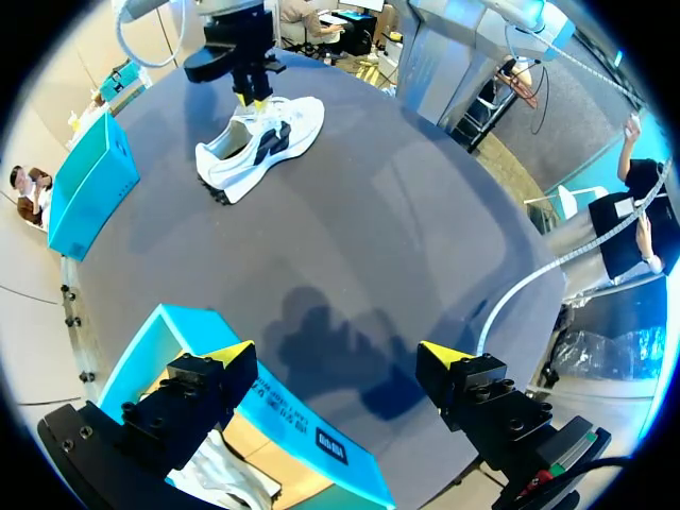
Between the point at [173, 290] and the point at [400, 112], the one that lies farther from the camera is the point at [400, 112].
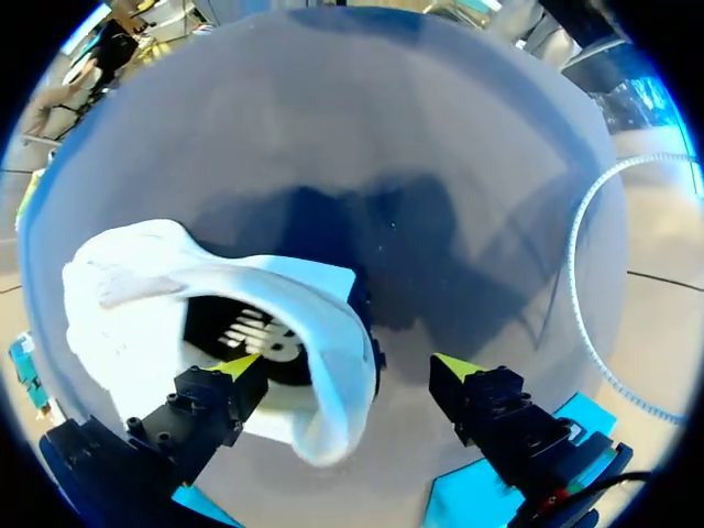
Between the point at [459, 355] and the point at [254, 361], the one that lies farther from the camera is the point at [459, 355].
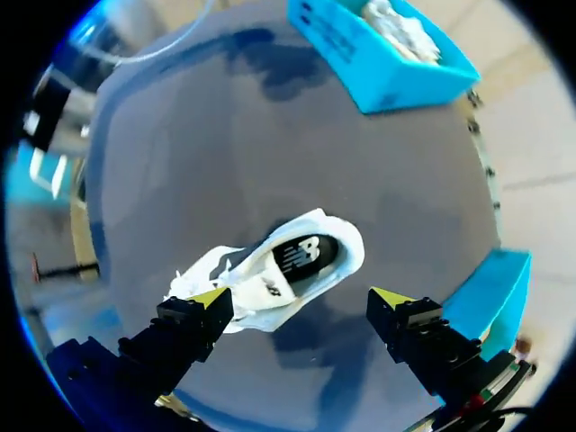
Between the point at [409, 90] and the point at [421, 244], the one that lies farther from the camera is the point at [421, 244].
